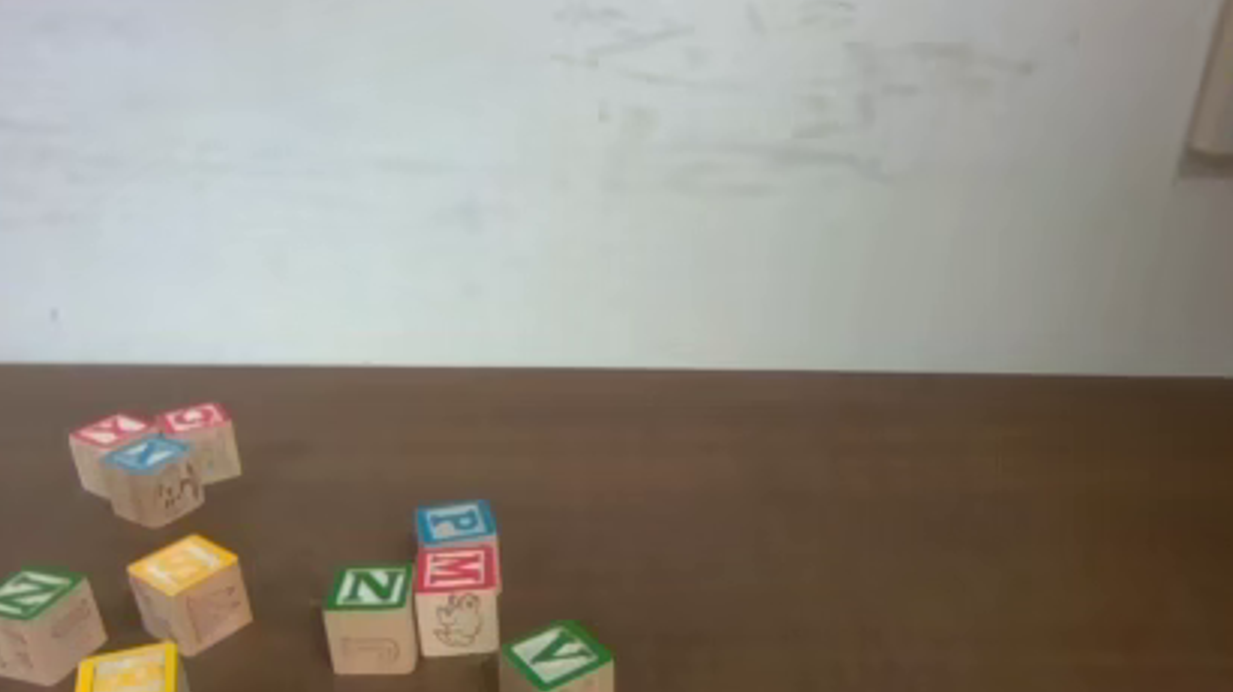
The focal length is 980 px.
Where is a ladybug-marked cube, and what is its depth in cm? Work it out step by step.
Location: (34, 621)
Endpoints: (16, 576), (61, 677)
Apparent span = sqrt((61 - 16)**2 + (677 - 576)**2) = 111 px
Actual span ~ 4.2 cm
Distance from the camera = focal length * actual span / apparent span = 980 * 4.2 / 111 = 37.1 cm
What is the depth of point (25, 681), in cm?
36.0
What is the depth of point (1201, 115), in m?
0.56
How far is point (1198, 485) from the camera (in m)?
0.51
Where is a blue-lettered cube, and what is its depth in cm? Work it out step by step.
Location: (154, 488)
Endpoints: (112, 498), (193, 465)
Apparent span = sqrt((193 - 112)**2 + (498 - 465)**2) = 87 px
Actual span ~ 4.0 cm
Distance from the camera = focal length * actual span / apparent span = 980 * 4.0 / 87 = 45.1 cm
